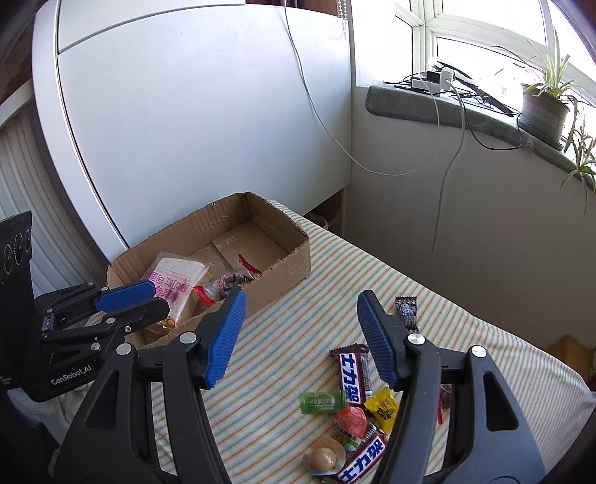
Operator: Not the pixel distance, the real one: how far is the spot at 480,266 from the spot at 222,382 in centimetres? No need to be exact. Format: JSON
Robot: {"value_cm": 65}
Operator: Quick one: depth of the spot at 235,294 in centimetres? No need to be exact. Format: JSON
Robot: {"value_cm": 11}
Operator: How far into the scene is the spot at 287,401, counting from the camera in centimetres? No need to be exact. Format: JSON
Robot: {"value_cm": 18}
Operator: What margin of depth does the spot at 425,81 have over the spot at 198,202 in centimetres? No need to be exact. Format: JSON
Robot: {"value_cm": 7}
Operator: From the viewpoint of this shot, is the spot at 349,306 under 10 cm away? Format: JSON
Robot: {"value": false}
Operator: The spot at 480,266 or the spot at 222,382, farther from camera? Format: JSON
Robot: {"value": "spot at 480,266"}
